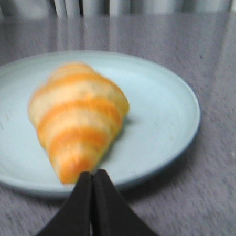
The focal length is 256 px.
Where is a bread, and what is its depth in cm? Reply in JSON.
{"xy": [79, 118], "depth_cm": 18.4}
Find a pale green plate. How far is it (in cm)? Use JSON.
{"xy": [157, 104], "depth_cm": 25.2}
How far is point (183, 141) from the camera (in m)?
0.189
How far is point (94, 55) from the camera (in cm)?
30.9
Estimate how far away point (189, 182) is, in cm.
17.9
